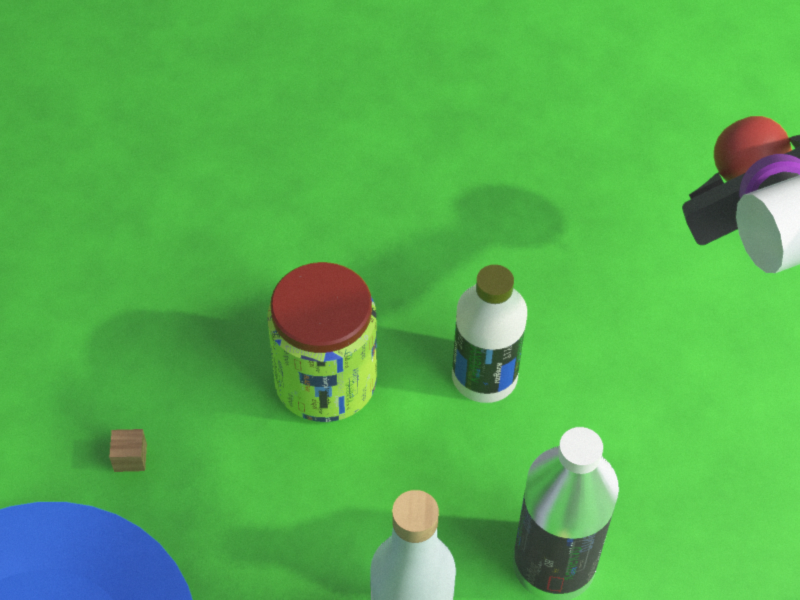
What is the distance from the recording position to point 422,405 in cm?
127.2

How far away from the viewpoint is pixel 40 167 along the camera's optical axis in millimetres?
1418

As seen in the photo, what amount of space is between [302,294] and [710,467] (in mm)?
375

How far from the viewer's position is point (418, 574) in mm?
999

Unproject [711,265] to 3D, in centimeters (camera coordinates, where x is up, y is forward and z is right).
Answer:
(3.2, 136.0, 28.8)

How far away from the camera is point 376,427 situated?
125.9 centimetres

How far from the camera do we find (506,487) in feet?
4.028

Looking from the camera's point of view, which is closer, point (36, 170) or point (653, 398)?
point (653, 398)

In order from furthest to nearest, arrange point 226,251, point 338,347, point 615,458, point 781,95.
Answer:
point 781,95, point 226,251, point 615,458, point 338,347

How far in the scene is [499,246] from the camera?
137.0 cm

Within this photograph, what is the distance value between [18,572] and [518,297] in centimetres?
45.9

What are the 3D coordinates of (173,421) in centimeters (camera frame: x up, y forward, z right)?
(-10.4, 126.0, -19.4)

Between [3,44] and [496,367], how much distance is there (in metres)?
0.648

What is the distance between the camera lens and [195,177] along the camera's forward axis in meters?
1.413

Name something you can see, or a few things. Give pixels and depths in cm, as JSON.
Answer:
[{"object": "bottle", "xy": [565, 517], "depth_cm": 105.6}, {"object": "jar", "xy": [323, 341], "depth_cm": 116.2}]

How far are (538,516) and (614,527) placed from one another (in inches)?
6.24

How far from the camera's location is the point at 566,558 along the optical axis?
3.621 feet

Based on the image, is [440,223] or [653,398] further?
[440,223]
